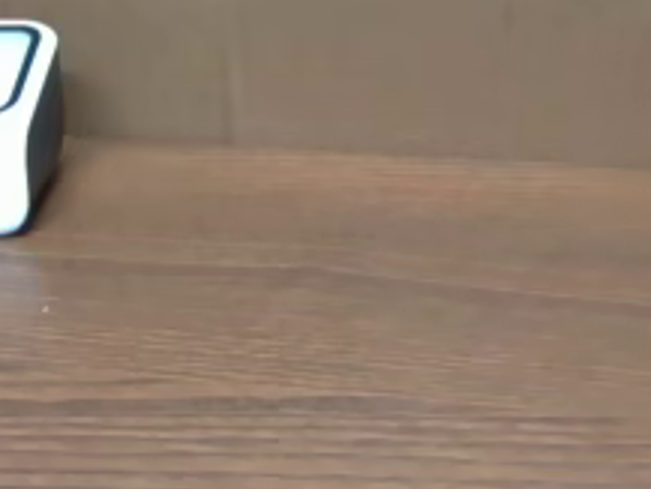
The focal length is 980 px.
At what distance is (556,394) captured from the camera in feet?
1.360

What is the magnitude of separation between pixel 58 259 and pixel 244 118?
175mm

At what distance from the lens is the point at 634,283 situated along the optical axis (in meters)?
0.492

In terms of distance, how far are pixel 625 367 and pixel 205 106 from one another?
1.099ft

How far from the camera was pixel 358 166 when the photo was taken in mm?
624

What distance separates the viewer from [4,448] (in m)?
0.391

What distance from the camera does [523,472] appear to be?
0.374 m

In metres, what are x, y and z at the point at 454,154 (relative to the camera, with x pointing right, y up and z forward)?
(0.085, 0.059, 0.629)

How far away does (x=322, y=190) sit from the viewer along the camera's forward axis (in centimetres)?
59.3

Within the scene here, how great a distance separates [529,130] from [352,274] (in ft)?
0.591

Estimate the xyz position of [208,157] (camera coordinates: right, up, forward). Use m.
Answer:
(-0.075, 0.057, 0.636)

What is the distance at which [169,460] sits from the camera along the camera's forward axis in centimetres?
38.4

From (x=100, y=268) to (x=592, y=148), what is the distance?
312 mm

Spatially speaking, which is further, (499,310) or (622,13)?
(622,13)

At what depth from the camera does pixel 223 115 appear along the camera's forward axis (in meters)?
0.645

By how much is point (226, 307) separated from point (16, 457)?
0.127m

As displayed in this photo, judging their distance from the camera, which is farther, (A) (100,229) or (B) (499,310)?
(A) (100,229)

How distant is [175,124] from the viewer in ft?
2.147

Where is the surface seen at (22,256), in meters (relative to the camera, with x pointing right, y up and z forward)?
(-0.161, -0.006, 0.526)

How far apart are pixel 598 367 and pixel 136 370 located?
0.670 ft
